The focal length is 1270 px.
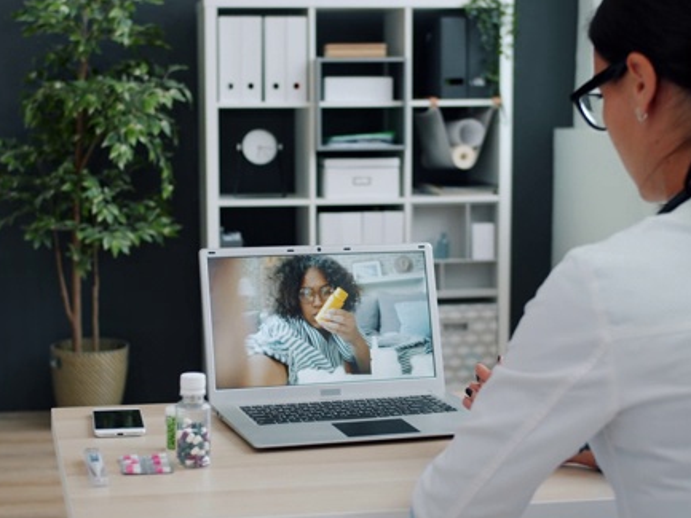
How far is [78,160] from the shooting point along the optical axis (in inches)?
190

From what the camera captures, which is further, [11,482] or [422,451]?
[11,482]

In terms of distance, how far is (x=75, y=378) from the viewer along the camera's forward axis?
4.87 meters

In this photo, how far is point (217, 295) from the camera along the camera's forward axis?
93.0 inches

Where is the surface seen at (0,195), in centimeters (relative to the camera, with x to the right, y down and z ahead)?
(-134, -25, 487)

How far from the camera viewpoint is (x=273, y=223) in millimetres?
5359

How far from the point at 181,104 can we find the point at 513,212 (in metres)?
1.52

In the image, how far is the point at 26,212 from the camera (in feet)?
16.8

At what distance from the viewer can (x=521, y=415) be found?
131 centimetres

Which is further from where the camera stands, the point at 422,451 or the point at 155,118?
the point at 155,118

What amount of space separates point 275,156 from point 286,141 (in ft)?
0.37

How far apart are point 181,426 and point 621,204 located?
3281mm

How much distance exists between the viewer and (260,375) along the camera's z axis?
93.0 inches

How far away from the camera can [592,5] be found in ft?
17.5

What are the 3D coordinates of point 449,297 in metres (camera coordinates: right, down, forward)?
(0.43, 0.16, 5.24)

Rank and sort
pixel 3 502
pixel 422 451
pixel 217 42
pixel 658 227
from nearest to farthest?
pixel 658 227 → pixel 422 451 → pixel 3 502 → pixel 217 42

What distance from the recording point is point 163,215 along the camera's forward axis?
4.85 m

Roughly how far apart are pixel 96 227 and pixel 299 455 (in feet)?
9.61

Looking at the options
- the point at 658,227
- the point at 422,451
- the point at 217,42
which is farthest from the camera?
the point at 217,42

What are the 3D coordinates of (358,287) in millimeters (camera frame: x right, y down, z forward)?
(24, 54, 2409)

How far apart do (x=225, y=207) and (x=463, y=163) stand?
3.32 feet

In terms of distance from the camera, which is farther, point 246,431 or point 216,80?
point 216,80

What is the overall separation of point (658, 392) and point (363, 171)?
12.4 feet
